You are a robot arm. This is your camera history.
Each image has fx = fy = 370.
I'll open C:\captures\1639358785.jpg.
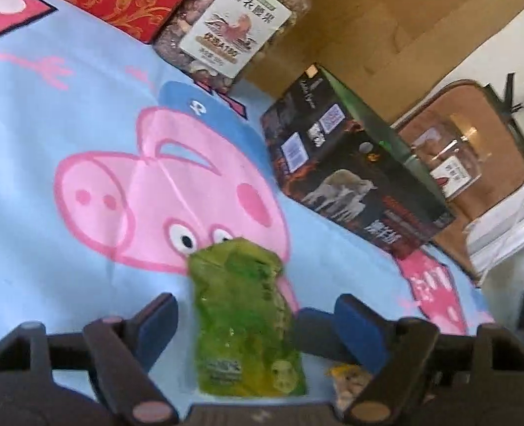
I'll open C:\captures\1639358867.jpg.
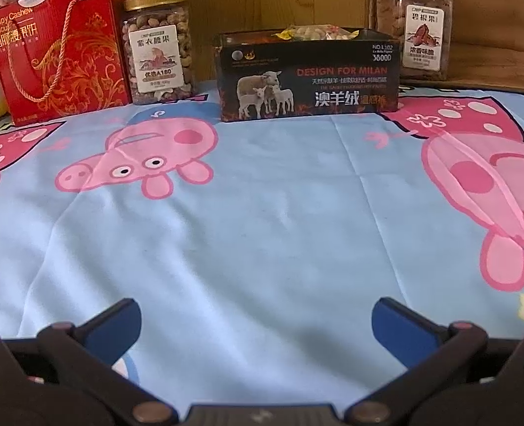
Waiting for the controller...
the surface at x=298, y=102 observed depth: 0.371 m
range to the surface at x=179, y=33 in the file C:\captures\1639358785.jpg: 0.284 m
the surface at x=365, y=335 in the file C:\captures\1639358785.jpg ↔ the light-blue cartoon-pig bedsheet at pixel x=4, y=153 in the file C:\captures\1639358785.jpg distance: 0.163 m
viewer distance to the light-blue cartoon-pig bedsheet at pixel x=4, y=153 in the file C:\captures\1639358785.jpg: 0.133 m
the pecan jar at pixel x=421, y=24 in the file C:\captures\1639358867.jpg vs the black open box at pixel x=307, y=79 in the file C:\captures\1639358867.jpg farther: the pecan jar
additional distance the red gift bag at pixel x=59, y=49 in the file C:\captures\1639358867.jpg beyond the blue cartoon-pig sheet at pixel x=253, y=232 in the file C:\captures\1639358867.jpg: 0.169 m
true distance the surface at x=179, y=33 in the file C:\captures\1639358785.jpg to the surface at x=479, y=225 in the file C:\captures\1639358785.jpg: 0.759 m
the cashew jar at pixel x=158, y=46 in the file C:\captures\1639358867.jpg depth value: 0.420 m
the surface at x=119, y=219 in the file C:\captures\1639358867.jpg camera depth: 0.256 m
